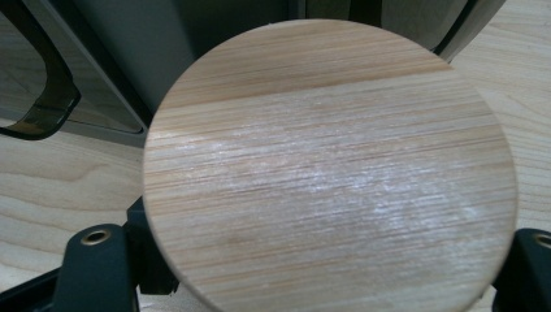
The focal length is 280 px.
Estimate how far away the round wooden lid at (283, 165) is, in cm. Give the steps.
Physical span ≈ 8.6 cm
Edge pixels: (143, 165), (513, 165)
Span in pixels = 513 − 143 = 370 px
Distance from the camera = focal length × physical span ÷ span in pixels = 280 × 8.6 ÷ 370 = 6.5 cm
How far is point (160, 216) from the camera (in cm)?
6.1
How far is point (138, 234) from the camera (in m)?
0.079
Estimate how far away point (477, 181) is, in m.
0.064
